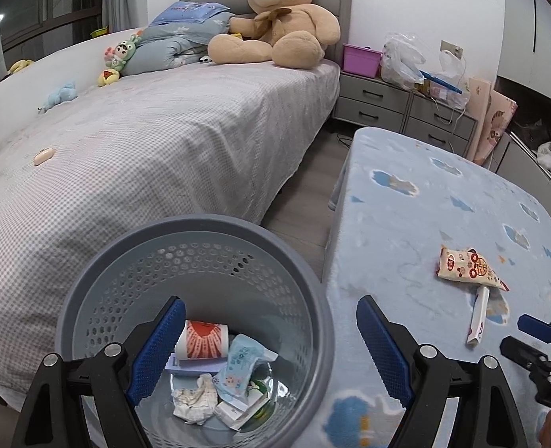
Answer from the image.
distance camera to the point at <426, 178>	39.5 cm
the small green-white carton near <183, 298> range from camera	not in this picture
round grey perforated plastic bin (x, y)	<190, 228>
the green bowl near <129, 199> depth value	no green bowl in this image
depth of the grey checked cover near <131, 148>	30.8 cm
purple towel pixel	not found
